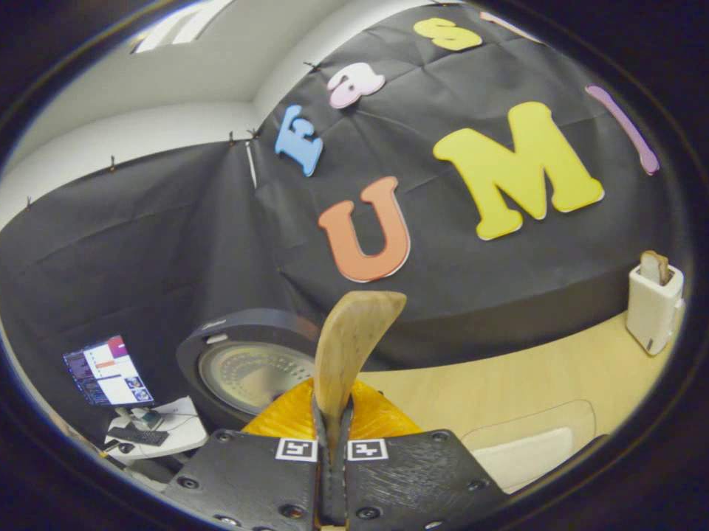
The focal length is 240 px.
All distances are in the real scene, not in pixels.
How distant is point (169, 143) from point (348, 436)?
1.591 m

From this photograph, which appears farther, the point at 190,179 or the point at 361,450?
the point at 190,179

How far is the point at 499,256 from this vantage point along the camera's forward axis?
20.72 inches

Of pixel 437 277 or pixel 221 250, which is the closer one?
pixel 437 277

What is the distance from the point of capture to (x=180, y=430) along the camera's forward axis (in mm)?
415

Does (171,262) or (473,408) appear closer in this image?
(473,408)

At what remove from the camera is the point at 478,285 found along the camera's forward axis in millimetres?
570

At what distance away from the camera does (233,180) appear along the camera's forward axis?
1.024 meters

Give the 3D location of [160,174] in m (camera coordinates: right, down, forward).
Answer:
(-0.877, -0.522, 0.783)

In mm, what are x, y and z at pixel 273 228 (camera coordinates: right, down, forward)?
(-349, -193, 1015)

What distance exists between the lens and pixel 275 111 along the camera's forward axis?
0.917 meters

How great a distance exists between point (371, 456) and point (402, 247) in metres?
0.666

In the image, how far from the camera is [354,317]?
0.094 metres

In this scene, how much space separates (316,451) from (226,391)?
206mm

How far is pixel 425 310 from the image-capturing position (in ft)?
2.215

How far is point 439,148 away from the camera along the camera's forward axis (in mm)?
554

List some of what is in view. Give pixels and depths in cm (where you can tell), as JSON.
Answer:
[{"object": "table", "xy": [509, 383], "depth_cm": 40.8}, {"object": "white chopstick holder", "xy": [653, 299]}, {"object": "clear container", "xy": [539, 446]}, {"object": "spoon", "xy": [351, 346], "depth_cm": 9.3}]

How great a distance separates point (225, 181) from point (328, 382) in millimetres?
1211
